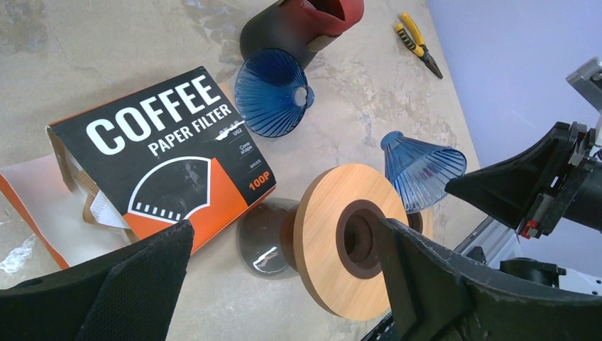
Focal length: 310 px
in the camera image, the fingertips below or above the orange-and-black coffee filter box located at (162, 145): Below
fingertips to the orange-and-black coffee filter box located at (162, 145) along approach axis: 3.9in
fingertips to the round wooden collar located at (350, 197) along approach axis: 2.5in
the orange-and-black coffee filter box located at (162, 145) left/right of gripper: Left
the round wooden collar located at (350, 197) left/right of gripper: Right
